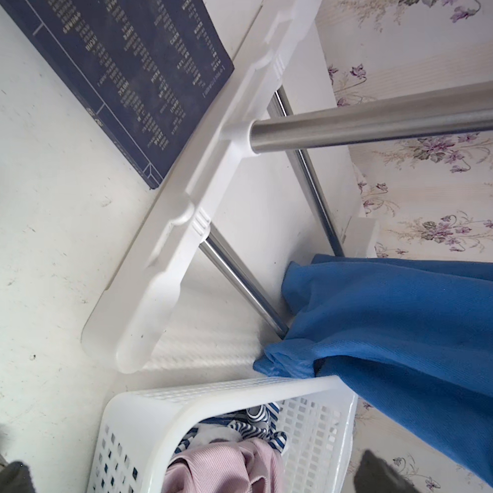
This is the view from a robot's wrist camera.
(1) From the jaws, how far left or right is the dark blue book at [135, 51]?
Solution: Relative to the jaws, the side-to-side position of the dark blue book at [135, 51] is 4.3 centimetres to the left.
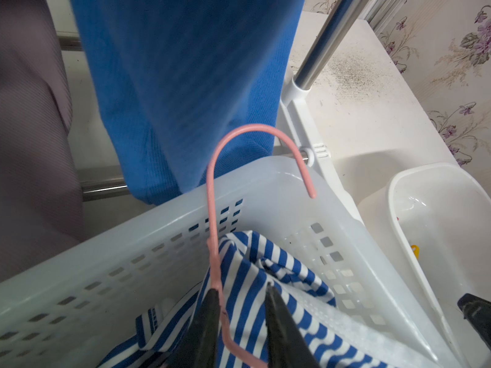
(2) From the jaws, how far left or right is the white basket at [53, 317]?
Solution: Relative to the jaws, the side-to-side position of the white basket at [53, 317] is 9.0 centimetres to the left.
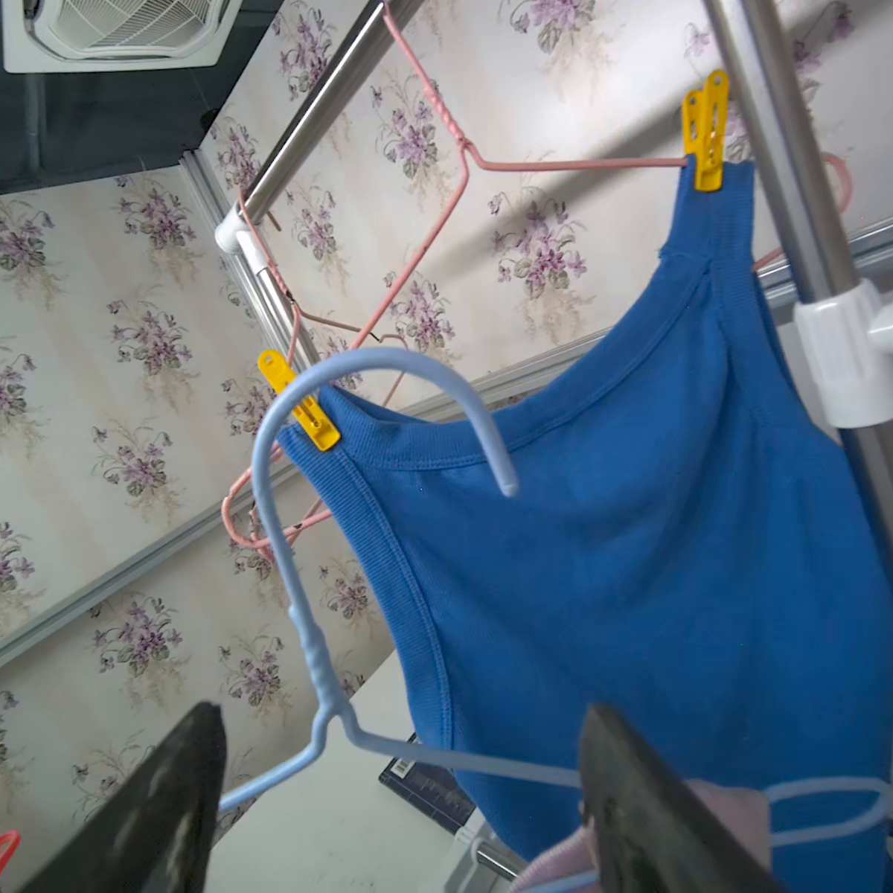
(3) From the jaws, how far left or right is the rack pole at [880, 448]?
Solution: Relative to the jaws, the side-to-side position of the rack pole at [880, 448] is 19.6 centimetres to the right.
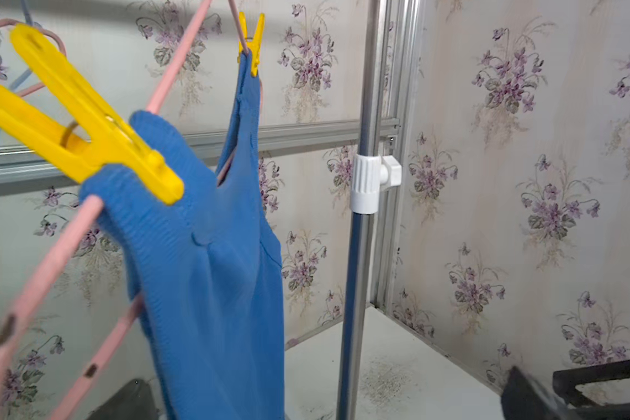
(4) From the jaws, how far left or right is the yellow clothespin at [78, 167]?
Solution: Relative to the jaws, the side-to-side position of the yellow clothespin at [78, 167] is 6.7 centimetres to the left.
